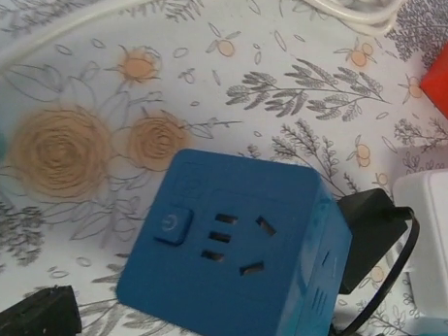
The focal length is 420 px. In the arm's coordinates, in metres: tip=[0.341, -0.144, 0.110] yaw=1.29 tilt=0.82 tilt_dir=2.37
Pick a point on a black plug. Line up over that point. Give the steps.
Black plug: at (376, 220)
Going straight down, the gripper lands at: (219, 300)
Error right in the picture ≈ 0.091 m
Error up in the picture ≈ 0.030 m
Picture right, in the arm's axes = (cos(yaw), sin(yaw)) = (cos(1.29), sin(1.29)) = (0.277, 0.961)
Picture up, in the arm's axes = (-sin(yaw), cos(yaw)) = (-0.961, 0.277)
Move = error right * picture right + error up * picture up = 0.091 * (0.277, 0.961) + 0.030 * (-0.961, 0.277) = (-0.004, 0.096) m
Target = tip + move = (0.341, -0.144) + (-0.004, 0.096) = (0.337, -0.048) m
Distance to move = sqrt((-0.004)^2 + 0.096^2) = 0.096 m
Already lined up (within 0.02 m)? 0.096 >= 0.02, so no
